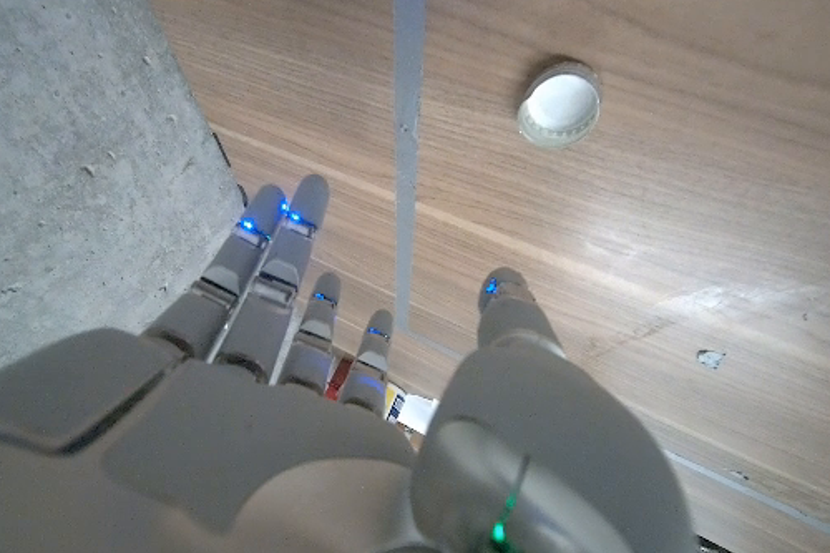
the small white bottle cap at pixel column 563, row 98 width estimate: 36 mm
